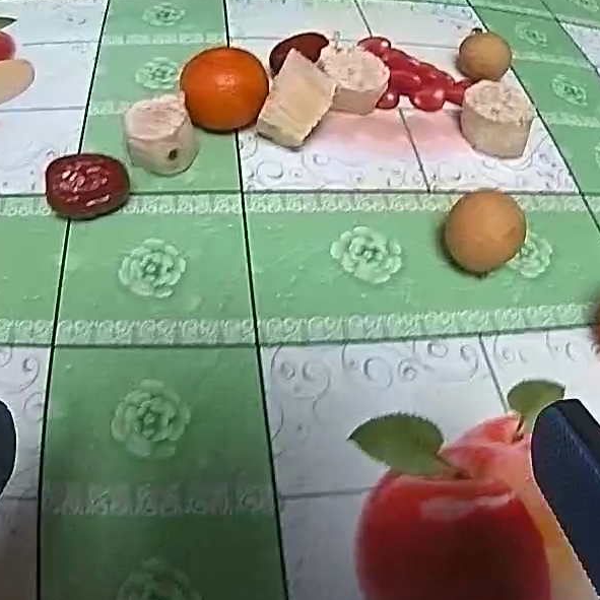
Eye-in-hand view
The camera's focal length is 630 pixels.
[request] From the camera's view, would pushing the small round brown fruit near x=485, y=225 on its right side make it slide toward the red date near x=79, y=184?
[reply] Yes
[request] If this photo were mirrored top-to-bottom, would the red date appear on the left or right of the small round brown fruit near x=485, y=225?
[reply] Left
